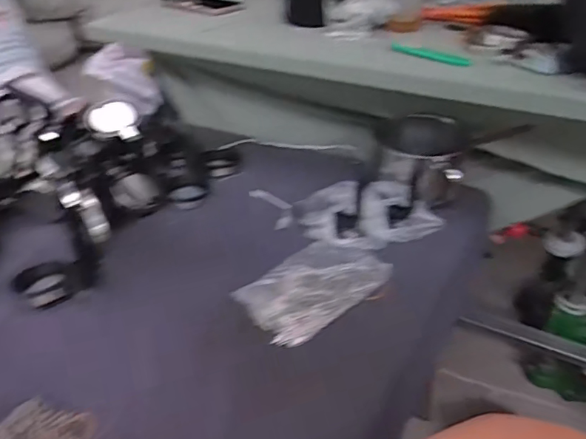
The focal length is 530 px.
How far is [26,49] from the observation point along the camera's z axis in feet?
7.13

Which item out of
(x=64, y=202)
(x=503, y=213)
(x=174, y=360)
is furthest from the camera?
(x=503, y=213)

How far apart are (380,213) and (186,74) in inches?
20.39

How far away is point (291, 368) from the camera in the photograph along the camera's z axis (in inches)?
20.85

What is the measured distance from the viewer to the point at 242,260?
2.212ft

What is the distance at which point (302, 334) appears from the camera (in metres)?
0.56

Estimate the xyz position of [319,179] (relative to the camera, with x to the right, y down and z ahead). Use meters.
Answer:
(0.040, -0.060, 0.806)

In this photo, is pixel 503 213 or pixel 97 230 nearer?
pixel 97 230

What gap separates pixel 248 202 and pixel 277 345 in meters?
0.27

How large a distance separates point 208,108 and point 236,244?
41.7 centimetres

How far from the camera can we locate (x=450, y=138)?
0.77 metres

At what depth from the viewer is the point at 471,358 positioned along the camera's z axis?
1126 millimetres

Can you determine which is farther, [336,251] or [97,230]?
[336,251]

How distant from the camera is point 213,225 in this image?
0.71 metres

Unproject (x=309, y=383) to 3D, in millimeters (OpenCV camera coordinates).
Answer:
(16, 162, 513)

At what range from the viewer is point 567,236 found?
3.493 ft

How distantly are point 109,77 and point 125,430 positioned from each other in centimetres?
83.0

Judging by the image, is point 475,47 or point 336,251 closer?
point 336,251

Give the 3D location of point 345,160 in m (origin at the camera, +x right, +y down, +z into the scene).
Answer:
(0.079, -0.090, 0.813)

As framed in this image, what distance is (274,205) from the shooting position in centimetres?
75.1

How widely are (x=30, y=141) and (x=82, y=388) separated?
14.71 inches

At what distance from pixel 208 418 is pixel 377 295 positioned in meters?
0.24

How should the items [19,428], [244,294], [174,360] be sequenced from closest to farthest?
1. [19,428]
2. [174,360]
3. [244,294]
